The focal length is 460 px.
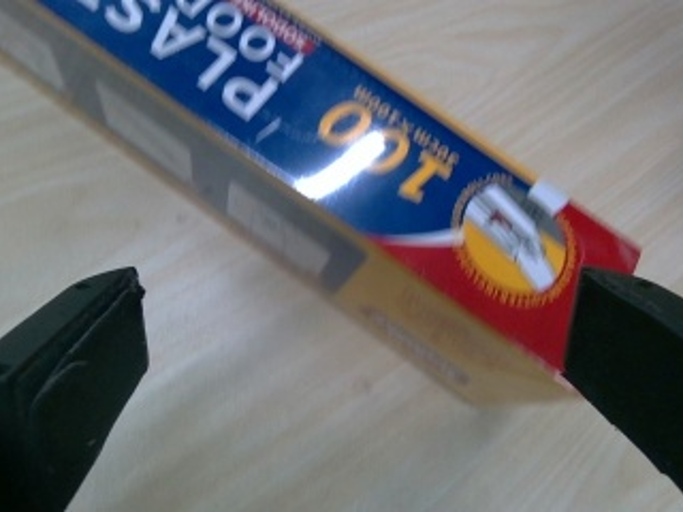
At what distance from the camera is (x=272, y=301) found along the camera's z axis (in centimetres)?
15.9

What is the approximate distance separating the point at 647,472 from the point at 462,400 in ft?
0.251

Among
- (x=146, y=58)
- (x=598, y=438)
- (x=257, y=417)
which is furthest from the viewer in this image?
(x=598, y=438)

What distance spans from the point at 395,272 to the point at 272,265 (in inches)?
2.21

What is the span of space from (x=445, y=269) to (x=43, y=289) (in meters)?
0.121

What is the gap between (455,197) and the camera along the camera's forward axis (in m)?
0.129

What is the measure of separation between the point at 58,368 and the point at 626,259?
146 mm

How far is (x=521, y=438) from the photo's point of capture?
16.8cm

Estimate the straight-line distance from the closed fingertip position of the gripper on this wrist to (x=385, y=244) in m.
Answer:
0.015

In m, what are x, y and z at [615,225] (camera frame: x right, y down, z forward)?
(0.123, -0.014, 0.217)

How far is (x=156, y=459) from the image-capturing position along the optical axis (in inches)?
5.22

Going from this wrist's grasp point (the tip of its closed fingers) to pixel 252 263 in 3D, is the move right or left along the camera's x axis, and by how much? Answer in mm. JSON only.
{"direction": "left", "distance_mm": 33}

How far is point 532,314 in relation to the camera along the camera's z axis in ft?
0.408

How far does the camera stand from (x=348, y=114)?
0.416ft

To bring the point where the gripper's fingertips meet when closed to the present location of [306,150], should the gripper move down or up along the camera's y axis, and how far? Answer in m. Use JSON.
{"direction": "up", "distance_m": 0.035}

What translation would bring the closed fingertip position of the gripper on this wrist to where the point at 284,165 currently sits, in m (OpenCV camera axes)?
(-0.016, -0.031, 0.004)

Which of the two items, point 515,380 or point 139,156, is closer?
point 515,380

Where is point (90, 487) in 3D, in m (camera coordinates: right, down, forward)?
(-0.071, 0.065, 0.125)

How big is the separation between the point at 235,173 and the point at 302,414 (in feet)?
0.259

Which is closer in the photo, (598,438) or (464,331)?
(464,331)

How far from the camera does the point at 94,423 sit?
0.232 ft

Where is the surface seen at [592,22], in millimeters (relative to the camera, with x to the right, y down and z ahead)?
(140, -131, 268)

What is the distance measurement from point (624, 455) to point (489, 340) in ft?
0.325

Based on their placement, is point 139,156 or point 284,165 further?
point 139,156

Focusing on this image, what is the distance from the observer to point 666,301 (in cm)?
7.9

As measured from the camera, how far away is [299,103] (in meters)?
0.124

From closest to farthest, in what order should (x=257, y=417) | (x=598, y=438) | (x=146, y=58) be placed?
(x=146, y=58), (x=257, y=417), (x=598, y=438)
